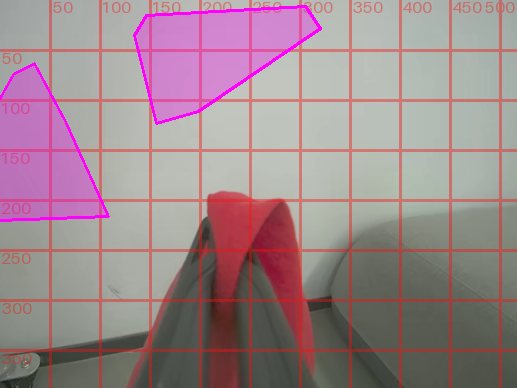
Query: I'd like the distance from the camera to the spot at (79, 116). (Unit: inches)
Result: 13.2 inches
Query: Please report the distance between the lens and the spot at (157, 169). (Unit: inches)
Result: 16.4 inches
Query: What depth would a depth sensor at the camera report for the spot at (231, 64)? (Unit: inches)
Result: 15.3 inches
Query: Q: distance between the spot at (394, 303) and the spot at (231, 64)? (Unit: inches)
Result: 20.3 inches
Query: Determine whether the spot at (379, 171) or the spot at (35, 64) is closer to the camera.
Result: the spot at (35, 64)
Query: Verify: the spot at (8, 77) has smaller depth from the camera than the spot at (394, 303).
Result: yes
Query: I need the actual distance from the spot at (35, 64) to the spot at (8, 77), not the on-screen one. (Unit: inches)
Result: 1.5 inches
